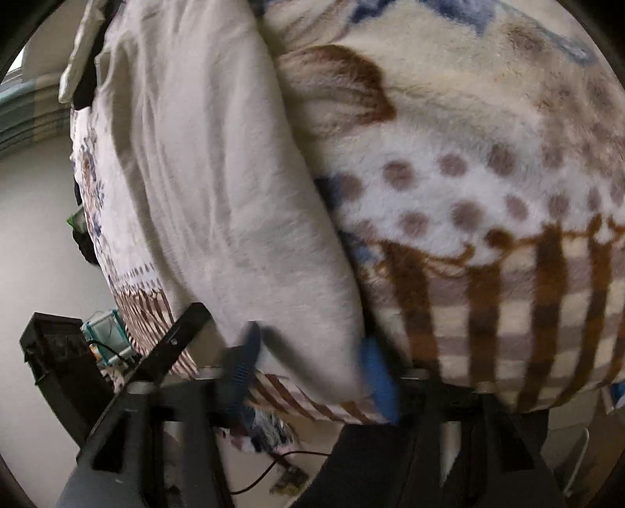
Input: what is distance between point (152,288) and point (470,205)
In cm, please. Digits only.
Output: 33.6
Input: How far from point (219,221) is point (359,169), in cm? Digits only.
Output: 8.5
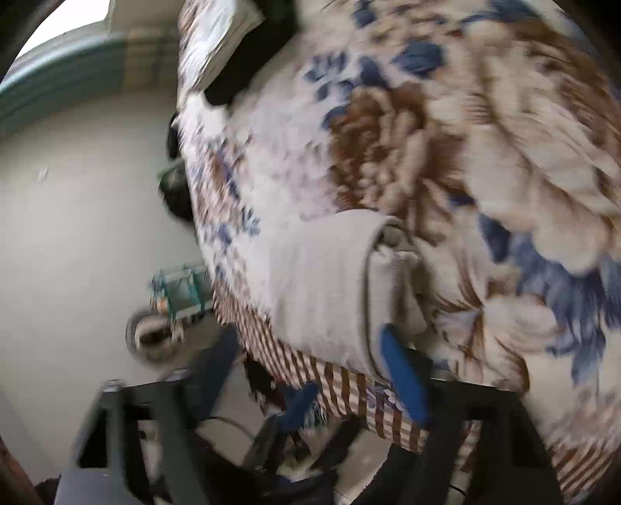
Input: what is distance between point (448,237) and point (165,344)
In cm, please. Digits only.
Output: 191.6
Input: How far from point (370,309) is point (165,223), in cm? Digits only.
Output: 215.6
